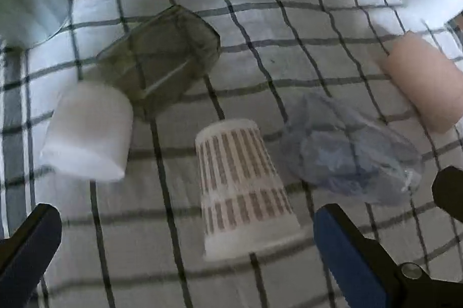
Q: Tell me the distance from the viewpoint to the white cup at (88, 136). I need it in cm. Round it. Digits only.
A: 21
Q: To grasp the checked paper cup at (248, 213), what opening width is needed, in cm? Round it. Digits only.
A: 6
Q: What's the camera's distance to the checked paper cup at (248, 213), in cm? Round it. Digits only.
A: 19
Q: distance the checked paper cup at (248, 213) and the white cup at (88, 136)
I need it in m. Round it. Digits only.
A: 0.12
